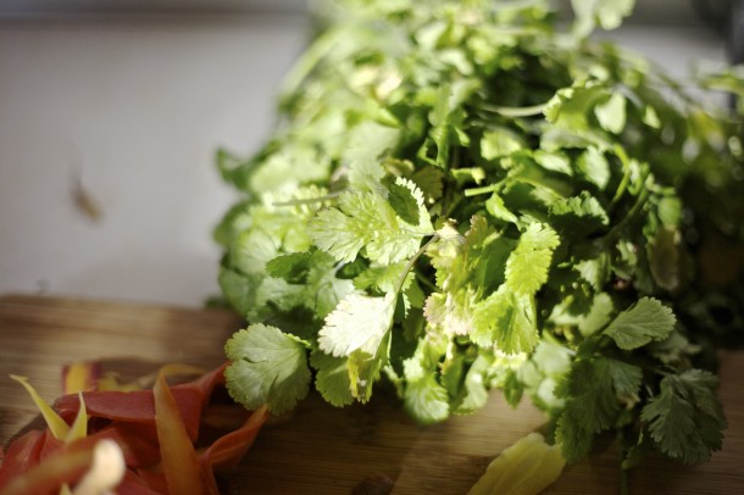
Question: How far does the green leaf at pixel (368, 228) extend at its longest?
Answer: 40 millimetres

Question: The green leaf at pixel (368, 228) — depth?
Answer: 316 millimetres

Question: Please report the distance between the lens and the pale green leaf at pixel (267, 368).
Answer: 324 millimetres

